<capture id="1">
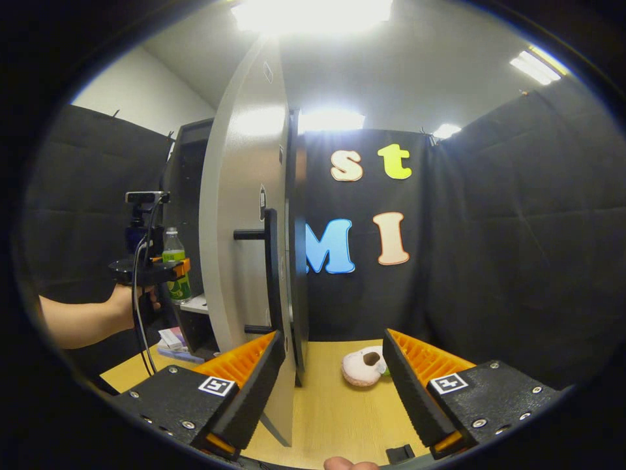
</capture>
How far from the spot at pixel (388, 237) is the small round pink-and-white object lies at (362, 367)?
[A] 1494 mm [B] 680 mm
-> B
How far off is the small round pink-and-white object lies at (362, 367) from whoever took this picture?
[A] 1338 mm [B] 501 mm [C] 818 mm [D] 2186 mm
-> B
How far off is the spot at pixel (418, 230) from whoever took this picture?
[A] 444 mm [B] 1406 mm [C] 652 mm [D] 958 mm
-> D
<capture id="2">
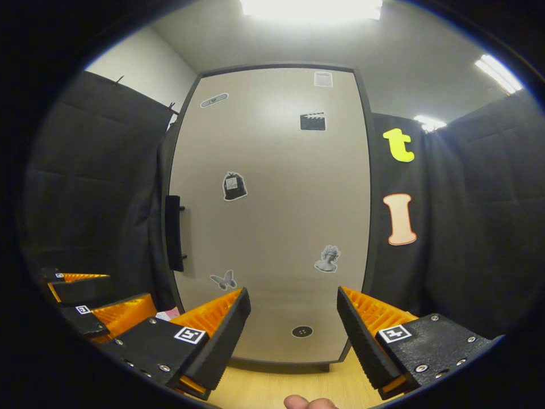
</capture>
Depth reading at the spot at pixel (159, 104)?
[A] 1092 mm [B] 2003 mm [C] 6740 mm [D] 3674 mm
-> A
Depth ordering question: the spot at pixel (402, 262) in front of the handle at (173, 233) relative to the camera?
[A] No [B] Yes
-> A
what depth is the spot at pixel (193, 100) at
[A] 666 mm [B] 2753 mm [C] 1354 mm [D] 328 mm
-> D
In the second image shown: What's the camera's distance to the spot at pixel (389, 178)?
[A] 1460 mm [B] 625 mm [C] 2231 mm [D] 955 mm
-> D
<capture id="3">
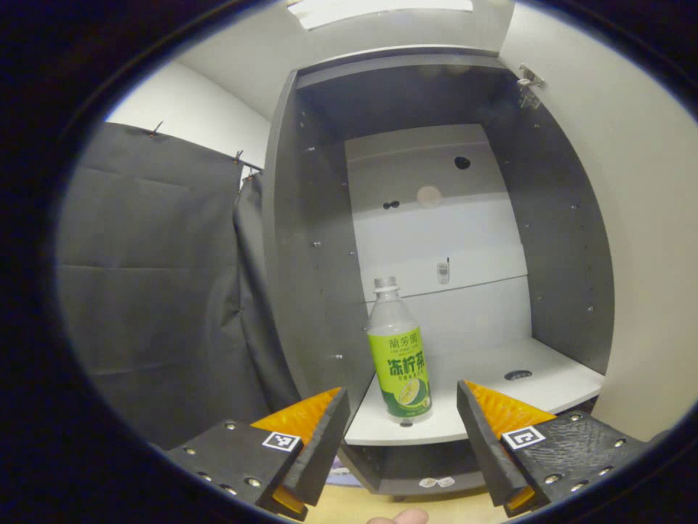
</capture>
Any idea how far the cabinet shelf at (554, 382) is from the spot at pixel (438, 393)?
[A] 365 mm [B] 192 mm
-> B
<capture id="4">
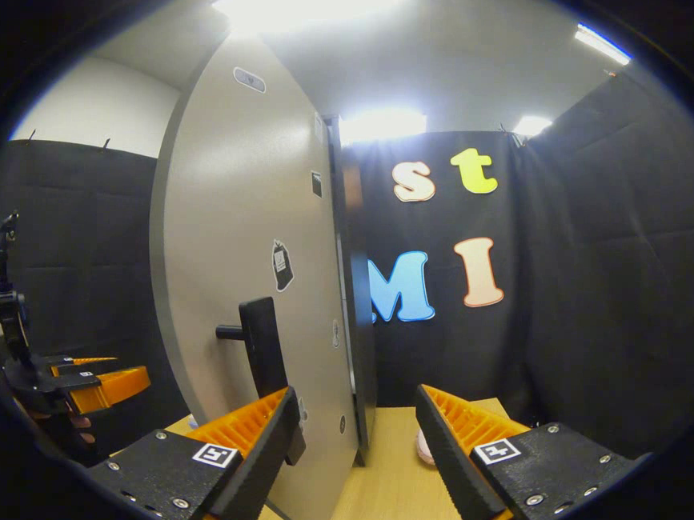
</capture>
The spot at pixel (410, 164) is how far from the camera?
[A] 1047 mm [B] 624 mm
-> A
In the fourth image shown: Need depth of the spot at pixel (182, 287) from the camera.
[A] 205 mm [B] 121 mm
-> B
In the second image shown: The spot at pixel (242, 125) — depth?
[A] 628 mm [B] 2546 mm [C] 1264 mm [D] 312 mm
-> D
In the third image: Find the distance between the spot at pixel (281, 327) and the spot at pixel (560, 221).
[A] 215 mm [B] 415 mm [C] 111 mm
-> B
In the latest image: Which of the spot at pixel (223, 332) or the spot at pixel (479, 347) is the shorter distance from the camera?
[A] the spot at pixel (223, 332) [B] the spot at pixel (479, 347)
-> A
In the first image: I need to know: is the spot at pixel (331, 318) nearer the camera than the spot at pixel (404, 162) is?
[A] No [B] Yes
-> B
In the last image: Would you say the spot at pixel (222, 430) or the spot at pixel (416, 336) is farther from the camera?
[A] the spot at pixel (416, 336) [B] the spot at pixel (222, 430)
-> A
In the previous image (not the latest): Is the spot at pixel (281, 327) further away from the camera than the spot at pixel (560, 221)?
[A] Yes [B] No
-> B
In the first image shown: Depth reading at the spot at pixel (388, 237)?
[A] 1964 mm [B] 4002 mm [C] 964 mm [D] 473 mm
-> C
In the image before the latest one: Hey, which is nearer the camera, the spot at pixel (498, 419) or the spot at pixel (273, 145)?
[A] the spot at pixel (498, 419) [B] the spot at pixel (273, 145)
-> A
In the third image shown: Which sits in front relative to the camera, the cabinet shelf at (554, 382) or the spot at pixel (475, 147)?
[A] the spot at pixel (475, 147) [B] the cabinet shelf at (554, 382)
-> B
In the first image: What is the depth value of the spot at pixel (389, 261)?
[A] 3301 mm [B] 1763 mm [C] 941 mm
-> C
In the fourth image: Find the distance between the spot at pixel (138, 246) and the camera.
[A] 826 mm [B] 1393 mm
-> A
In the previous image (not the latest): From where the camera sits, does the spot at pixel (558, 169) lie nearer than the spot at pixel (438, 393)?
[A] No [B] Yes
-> B
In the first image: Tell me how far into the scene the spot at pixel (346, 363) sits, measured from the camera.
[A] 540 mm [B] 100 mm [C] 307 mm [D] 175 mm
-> A
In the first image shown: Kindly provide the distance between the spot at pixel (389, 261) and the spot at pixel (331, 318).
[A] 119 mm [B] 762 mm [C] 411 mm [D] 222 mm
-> C
